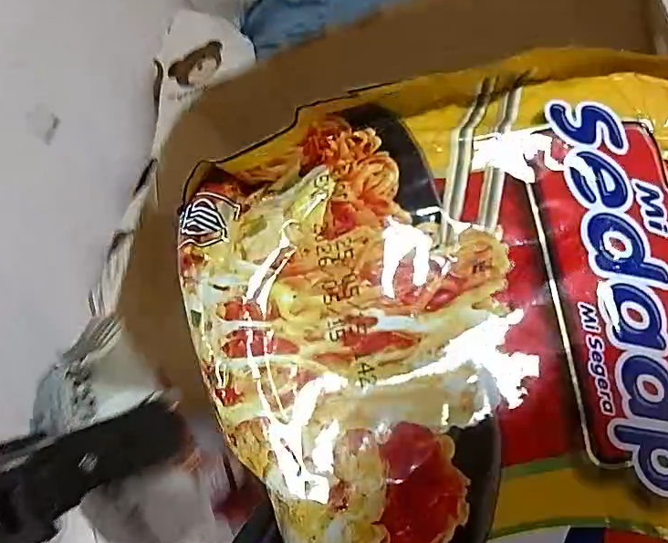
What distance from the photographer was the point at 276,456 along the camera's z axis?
0.09 m

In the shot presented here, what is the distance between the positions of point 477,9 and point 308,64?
111 mm

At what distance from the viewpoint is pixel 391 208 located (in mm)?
98

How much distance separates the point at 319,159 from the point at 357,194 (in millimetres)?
12

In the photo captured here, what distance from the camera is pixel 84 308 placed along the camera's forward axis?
120.6cm

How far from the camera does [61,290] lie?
1173mm

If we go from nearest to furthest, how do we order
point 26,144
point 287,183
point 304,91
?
point 287,183
point 304,91
point 26,144

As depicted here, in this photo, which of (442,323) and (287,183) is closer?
(442,323)

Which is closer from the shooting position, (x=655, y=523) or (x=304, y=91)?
(x=655, y=523)

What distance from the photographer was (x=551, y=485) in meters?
0.07

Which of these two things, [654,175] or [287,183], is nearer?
[654,175]

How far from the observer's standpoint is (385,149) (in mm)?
102

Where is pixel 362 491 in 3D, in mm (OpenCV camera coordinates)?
(4, 35, 84)

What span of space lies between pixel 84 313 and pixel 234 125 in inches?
38.06

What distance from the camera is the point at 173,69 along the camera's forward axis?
1389mm

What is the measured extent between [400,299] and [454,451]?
0.086 ft

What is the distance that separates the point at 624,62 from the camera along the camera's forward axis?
9.5 centimetres

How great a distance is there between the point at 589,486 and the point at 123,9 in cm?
173.4

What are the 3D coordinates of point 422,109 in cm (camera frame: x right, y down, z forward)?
(1.5, -3.1, 10.3)

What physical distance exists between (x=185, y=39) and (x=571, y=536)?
1550mm

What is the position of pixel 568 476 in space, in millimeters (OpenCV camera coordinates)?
(34, 31, 74)

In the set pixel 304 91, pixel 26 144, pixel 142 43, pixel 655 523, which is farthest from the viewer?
pixel 142 43

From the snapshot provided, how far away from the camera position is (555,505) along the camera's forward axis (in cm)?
7.4
